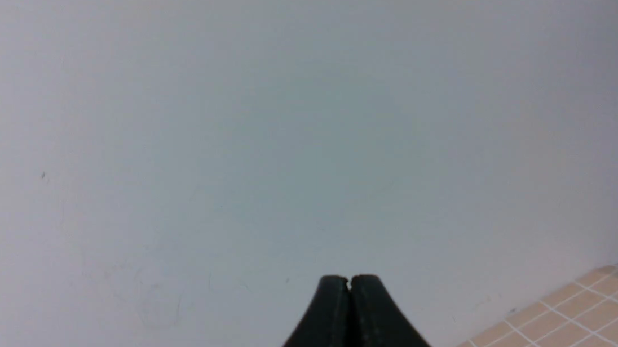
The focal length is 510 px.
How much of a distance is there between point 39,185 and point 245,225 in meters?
0.212

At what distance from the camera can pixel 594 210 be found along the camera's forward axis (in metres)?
0.598

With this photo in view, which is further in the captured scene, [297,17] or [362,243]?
[362,243]

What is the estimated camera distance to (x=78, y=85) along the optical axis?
0.528m

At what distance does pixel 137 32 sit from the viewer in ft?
1.712

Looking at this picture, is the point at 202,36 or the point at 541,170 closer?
the point at 202,36

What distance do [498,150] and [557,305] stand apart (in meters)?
0.192

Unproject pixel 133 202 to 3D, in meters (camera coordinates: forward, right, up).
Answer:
(0.551, -0.185, -0.031)

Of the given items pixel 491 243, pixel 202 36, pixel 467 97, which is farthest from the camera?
pixel 491 243

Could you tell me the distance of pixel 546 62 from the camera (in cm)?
56.2

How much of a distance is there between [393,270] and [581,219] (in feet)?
0.765

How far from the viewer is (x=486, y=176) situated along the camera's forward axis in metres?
0.580

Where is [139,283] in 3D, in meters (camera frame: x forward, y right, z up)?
(0.566, -0.184, -0.120)

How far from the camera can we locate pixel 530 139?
57.7cm

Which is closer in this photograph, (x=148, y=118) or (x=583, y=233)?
(x=148, y=118)

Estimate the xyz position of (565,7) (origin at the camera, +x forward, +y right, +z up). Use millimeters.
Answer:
(552, 280, 182)

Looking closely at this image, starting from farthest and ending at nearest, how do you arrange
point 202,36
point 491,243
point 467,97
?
point 491,243 → point 467,97 → point 202,36

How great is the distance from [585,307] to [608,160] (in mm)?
175

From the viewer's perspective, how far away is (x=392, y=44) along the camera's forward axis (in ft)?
1.777

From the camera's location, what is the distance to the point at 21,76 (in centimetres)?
52.4

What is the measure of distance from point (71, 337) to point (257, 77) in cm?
34.7

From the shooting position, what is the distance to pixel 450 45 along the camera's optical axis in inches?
21.56

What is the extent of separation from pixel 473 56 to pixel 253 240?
315 millimetres
